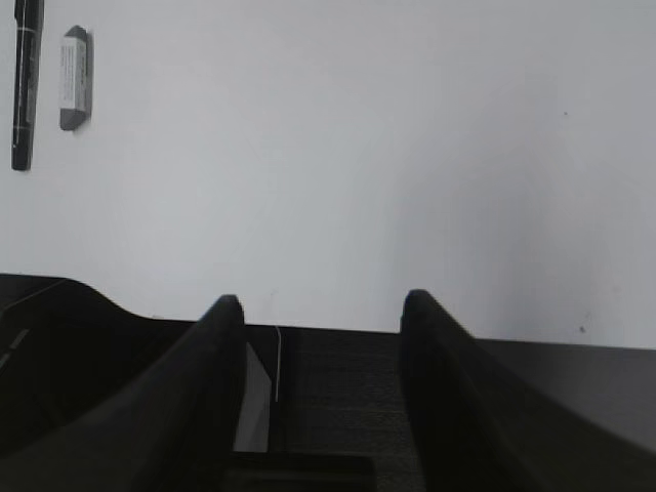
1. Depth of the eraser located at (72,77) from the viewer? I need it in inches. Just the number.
12.3
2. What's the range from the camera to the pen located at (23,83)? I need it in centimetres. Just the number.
31.8
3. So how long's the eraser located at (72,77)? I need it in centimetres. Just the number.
6.3
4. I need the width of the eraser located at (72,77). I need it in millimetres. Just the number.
20
